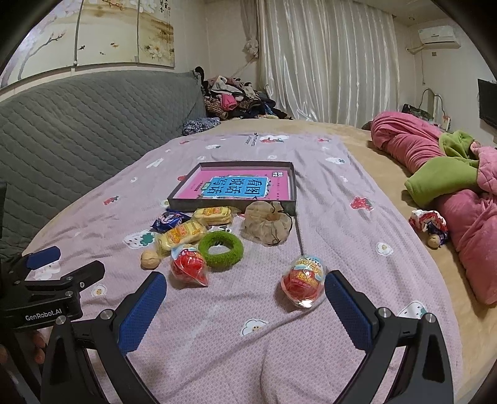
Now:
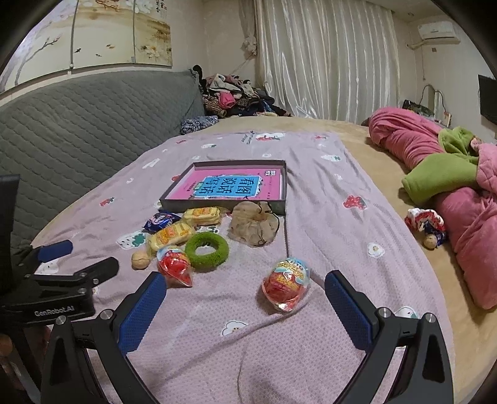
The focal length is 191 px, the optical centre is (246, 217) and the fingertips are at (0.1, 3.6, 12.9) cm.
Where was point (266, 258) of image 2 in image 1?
[282, 257]
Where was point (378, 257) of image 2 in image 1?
[387, 255]
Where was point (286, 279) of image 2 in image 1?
[306, 276]
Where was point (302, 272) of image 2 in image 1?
[320, 269]
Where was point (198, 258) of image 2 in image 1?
[214, 257]
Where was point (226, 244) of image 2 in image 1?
[240, 243]
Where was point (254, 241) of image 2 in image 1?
[268, 240]
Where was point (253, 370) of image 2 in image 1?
[275, 369]
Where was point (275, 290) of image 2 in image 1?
[295, 287]
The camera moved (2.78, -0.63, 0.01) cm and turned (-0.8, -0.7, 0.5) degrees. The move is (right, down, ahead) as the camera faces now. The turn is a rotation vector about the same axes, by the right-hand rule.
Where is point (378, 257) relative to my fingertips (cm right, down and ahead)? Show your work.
In image 1: (387, 255)
Lens distortion: too large to triangulate
Depth by eye ≈ 25.6 cm
Right of the camera ≈ 21.8 cm
Down from the camera ≈ 6.6 cm
Offset = (right, down, depth) - fingertips = (21.8, 6.6, 25.6) - (0.1, 3.6, 12.9) = (21.7, 3.0, 12.7) cm
Between the fingers? no
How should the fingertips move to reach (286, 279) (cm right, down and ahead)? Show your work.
In image 1: (306, 276)
Lens distortion: too large to triangulate
Depth by eye ≈ 21.2 cm
Right of the camera ≈ 4.6 cm
Down from the camera ≈ 7.2 cm
Offset = (right, down, depth) - fingertips = (4.6, 7.2, 21.2) - (0.1, 3.6, 12.9) = (4.5, 3.6, 8.3) cm
Between the fingers? no
